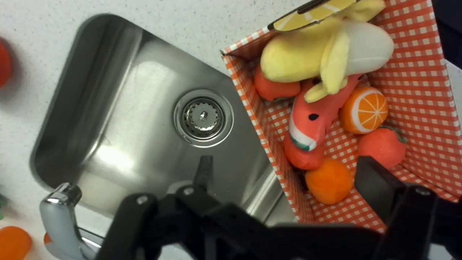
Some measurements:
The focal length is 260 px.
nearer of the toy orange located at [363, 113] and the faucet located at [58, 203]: The faucet.
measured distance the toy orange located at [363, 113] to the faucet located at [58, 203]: 31.5 centimetres.
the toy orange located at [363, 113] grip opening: 5.0 centimetres.
